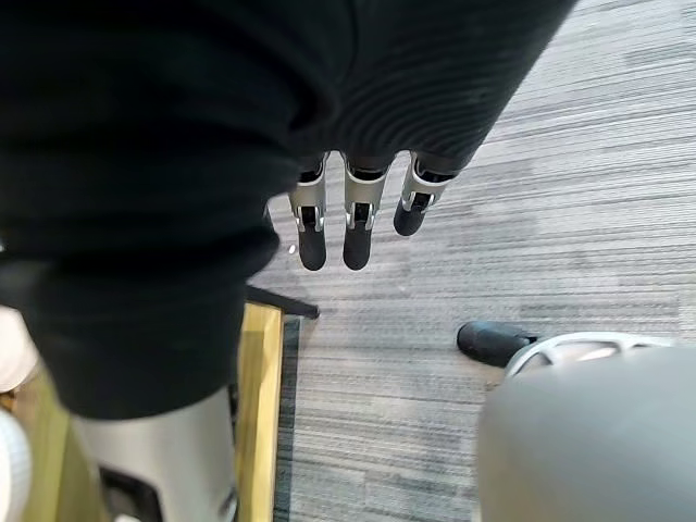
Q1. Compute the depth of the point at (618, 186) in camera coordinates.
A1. Around 485 millimetres

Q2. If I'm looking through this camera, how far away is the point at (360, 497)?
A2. Around 544 millimetres

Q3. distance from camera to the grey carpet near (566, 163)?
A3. Around 519 millimetres

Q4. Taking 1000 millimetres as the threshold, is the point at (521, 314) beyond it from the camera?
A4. Nope

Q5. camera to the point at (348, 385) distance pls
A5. Around 587 millimetres

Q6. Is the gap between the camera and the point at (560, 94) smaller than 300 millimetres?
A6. Nope

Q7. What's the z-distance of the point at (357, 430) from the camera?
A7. Around 566 millimetres

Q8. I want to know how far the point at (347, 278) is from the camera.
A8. Around 626 millimetres

